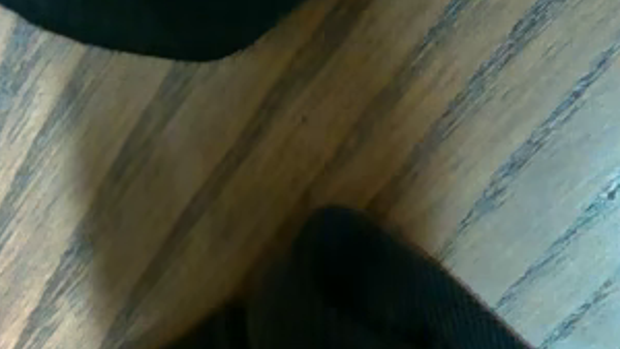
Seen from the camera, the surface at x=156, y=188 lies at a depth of 9.4cm.
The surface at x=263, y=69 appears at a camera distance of 8.5cm.
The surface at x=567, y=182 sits 8.5cm from the camera.
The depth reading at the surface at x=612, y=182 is 8.5cm.
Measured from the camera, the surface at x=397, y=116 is 8.5cm away.
